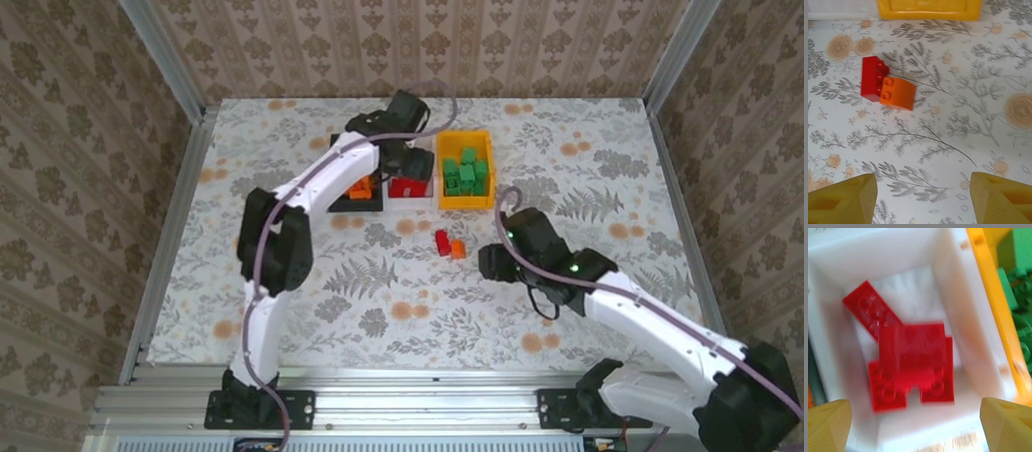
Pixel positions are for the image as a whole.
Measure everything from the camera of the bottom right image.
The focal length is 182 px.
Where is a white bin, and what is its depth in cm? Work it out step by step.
Location: (981, 344)
Edges: (815, 356), (988, 302)
Span in the image = √((988 - 815)² + (356 - 302)²) = 181 px
Physical span ≈ 11.9 cm
Depth = focal length · physical span / span in the image = 182 · 11.9 / 181 = 12.0 cm
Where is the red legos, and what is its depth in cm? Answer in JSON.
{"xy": [910, 363], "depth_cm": 13.7}
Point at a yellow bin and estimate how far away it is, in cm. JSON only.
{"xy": [985, 275], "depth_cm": 12.1}
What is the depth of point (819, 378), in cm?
11.8
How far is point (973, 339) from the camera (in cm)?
14.2
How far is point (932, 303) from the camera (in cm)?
19.8
